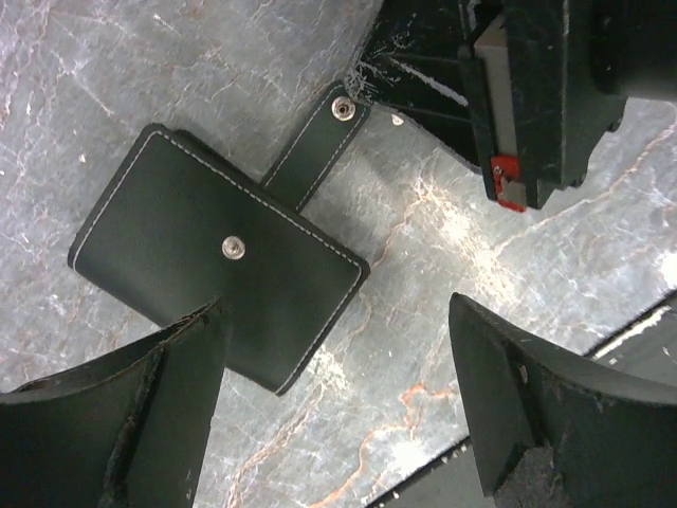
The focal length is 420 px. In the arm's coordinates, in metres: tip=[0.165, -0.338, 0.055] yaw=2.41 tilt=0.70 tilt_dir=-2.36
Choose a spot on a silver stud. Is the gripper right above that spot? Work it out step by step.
Silver stud: at (234, 246)
Spot straight below the gripper: (336, 291)
Gap right in the picture ≈ -0.042 m
Gap up in the picture ≈ 0.020 m
Picture right, in the arm's axes = (cos(yaw), sin(yaw)) = (cos(2.41), sin(2.41)) = (-0.744, 0.668)
Picture up, in the arm's axes = (-sin(yaw), cos(yaw)) = (-0.668, -0.744)
Move = gap right × picture right + gap up × picture up = -0.042 × (-0.744, 0.668) + 0.020 × (-0.668, -0.744) = (0.018, -0.043) m
Goal = tip + move = (0.165, -0.338) + (0.018, -0.043) = (0.183, -0.381) m
Length of the move = √(0.018² + (-0.043)²) = 0.047 m
Lined up (within 0.02 m)? 0.047 ≥ 0.02, so no
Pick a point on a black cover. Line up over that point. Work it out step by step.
Black cover: at (175, 200)
Spot straight below the gripper: (336, 291)
Gap right in the picture ≈ -0.064 m
Gap up in the picture ≈ 0.038 m
Picture right, in the arm's axes = (cos(yaw), sin(yaw)) = (cos(2.41), sin(2.41)) = (-0.744, 0.668)
Picture up, in the arm's axes = (-sin(yaw), cos(yaw)) = (-0.668, -0.744)
Move = gap right × picture right + gap up × picture up = -0.064 × (-0.744, 0.668) + 0.038 × (-0.668, -0.744) = (0.022, -0.071) m
Goal = tip + move = (0.165, -0.338) + (0.022, -0.071) = (0.187, -0.409) m
Length of the move = √(0.022² + (-0.071)²) = 0.074 m
Lined up already (within 0.02 m)? 0.074 ≥ 0.02, so no
